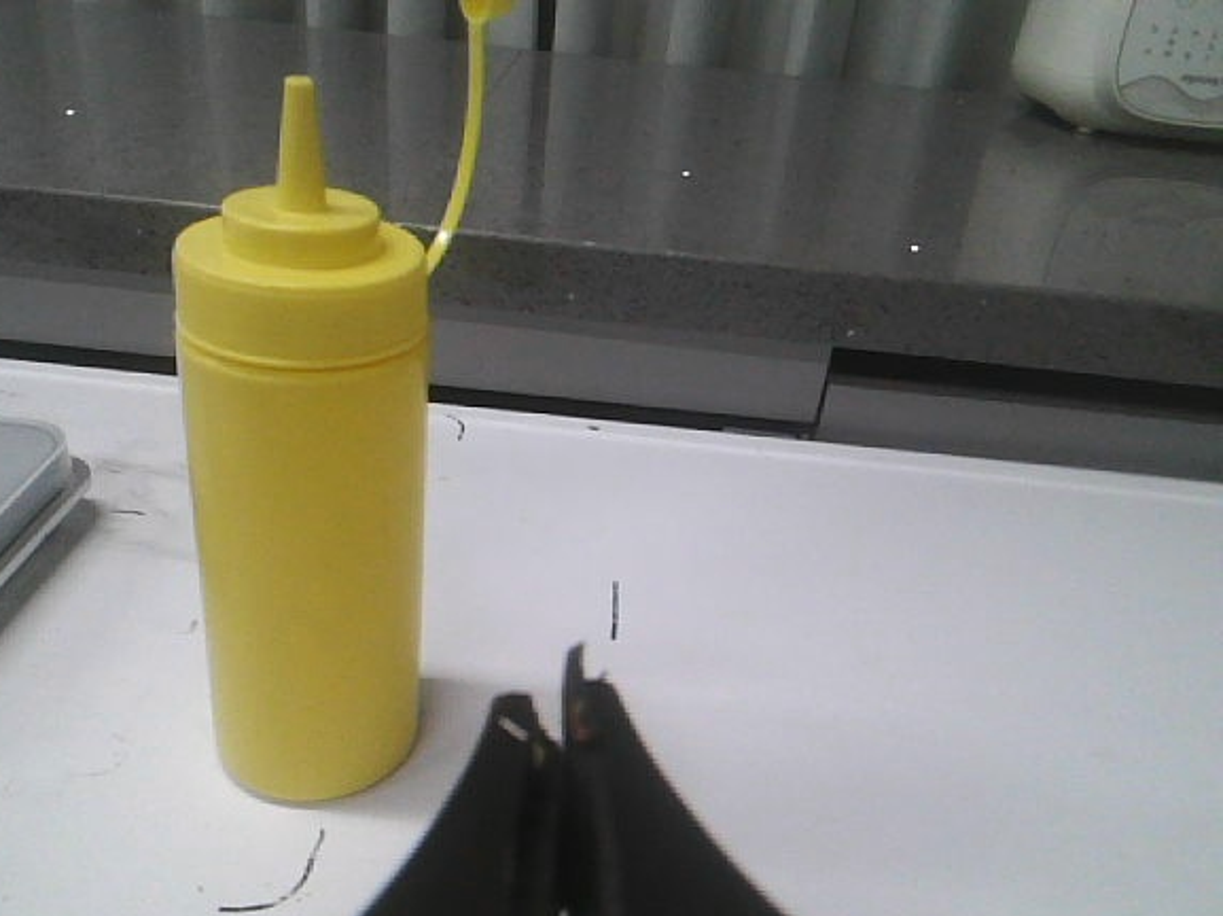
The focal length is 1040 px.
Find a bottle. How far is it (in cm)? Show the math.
Pixel: (302, 499)
Opposite edges: (180, 374), (426, 405)
Apparent span = √((426 - 180)² + (405 - 374)²) = 248 px
Real span ≈ 6.0 cm
Depth = focal length · real span / apparent span = 1040 · 6.0 / 248 = 25.2 cm
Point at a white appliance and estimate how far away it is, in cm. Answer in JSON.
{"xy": [1122, 60], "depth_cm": 79.7}
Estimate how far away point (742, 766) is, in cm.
33.9
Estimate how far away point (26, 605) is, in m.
0.379
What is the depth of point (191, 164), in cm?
56.4
